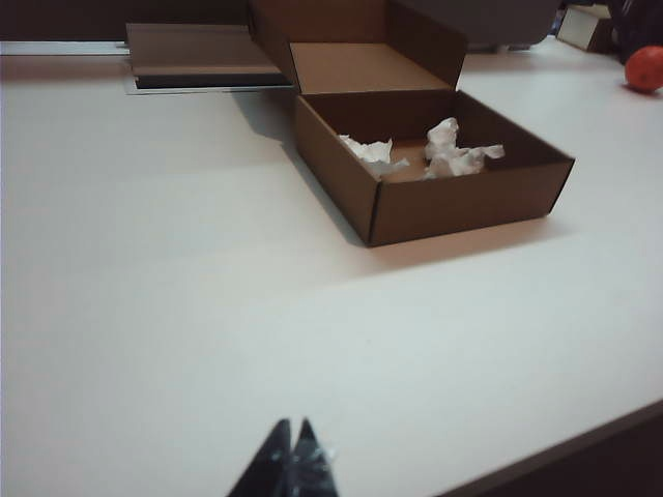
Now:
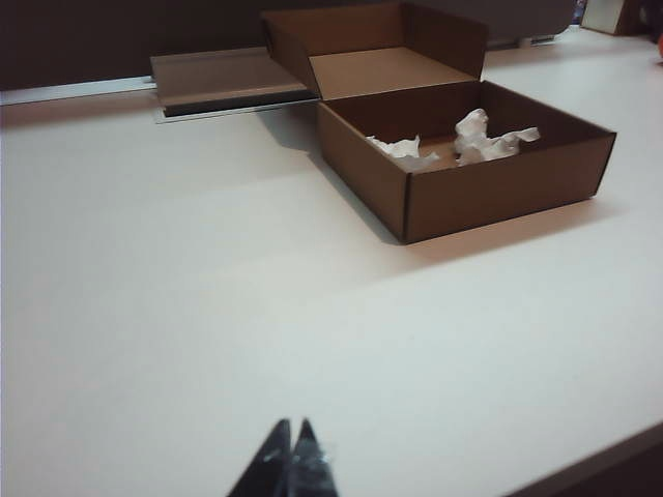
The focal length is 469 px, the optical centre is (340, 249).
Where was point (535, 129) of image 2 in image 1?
[500, 147]
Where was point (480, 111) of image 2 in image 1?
[452, 120]
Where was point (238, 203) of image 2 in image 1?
[208, 190]
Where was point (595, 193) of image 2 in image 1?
[550, 211]
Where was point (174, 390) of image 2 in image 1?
[134, 379]
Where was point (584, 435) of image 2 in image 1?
[515, 444]
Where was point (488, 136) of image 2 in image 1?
[457, 145]
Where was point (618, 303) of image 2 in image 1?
[558, 322]
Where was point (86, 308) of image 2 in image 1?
[47, 287]
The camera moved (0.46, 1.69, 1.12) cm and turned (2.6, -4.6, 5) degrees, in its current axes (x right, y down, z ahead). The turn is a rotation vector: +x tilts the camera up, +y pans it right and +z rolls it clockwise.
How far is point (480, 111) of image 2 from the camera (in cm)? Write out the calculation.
In image 1: (452, 120)
Lens distortion: small
With the camera's turn undone = (452, 120) rotated by (-2.6, 4.6, -5) degrees = (480, 129)
Disparity in y = 129 − 111 = 18 px
Pixels from centre = 129 − 249 = -120 px
Depth = (focal length × move down − pixels from centre × move ahead) / disparity = (469 × 1.69 − (-120) × 1.12) / 18 = (792.61 − (-134.4)) / 18 = 927.01 / 18 = 51.5 cm
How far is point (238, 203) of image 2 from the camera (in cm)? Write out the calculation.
In image 1: (208, 190)
Lens distortion: small
With the camera's turn undone = (208, 190) rotated by (-2.6, 4.6, -5) degrees = (245, 222)
Disparity in y = 222 − 203 = 19 px
Pixels from centre = 222 − 249 = -27 px
Depth = (focal length × move down − pixels from centre × move ahead) / disparity = (469 × 1.69 − (-27) × 1.12) / 19 = (792.61 − (-30.24)) / 19 = 822.85 / 19 = 43.3 cm
